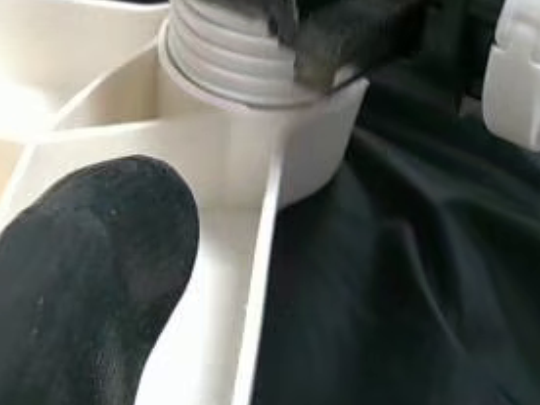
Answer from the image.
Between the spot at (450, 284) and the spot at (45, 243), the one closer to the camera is the spot at (45, 243).
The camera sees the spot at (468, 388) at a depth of 18.4 centimeters.
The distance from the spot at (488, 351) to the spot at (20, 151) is 11.9 centimeters.
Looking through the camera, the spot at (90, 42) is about 21.2 centimeters away.
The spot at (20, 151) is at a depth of 17.7 centimeters.
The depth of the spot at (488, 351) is 19.3 centimeters.
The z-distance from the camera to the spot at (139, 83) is 19.0 centimeters.
